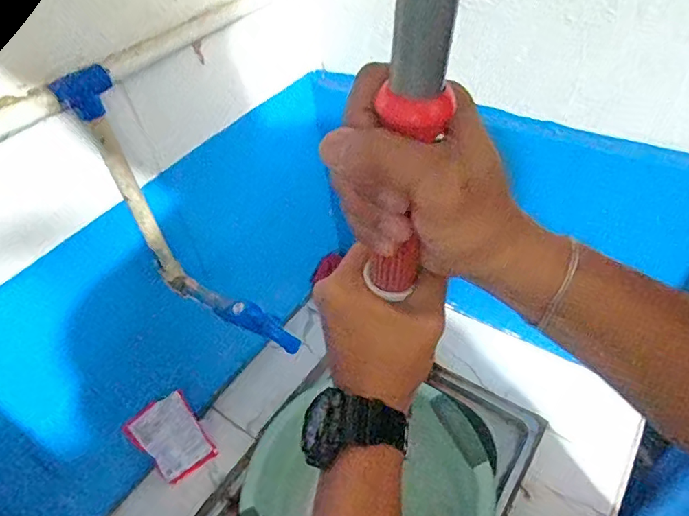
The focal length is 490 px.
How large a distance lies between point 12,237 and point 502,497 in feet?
2.254

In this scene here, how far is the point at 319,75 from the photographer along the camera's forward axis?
29.71 inches

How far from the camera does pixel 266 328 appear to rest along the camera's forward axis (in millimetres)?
548

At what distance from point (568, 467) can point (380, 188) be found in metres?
0.656

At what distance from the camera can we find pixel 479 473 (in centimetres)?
68.1

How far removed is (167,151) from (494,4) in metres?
0.414

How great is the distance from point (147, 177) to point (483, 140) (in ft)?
1.487

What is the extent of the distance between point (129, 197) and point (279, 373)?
42.0 cm

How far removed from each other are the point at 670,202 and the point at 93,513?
83.6cm

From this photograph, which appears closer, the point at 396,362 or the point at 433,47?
the point at 433,47

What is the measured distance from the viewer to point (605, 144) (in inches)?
22.25

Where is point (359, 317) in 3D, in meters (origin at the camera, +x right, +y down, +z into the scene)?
(0.010, 0.038, 0.311)

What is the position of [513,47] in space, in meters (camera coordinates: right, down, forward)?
(0.200, -0.250, 0.579)

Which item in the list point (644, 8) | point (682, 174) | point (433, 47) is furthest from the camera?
point (682, 174)

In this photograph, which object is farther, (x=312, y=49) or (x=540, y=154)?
(x=312, y=49)

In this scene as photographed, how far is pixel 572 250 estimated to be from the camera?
0.866ft

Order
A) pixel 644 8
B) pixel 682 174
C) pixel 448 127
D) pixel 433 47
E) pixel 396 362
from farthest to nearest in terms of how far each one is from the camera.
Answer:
pixel 682 174
pixel 644 8
pixel 396 362
pixel 448 127
pixel 433 47

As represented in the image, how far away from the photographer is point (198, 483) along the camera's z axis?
743 mm

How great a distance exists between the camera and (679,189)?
1.786 ft

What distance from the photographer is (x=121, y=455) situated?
700mm

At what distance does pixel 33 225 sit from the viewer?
517 mm

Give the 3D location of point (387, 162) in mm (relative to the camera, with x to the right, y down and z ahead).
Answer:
(19, -43, 220)

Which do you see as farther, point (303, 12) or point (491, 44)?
point (303, 12)
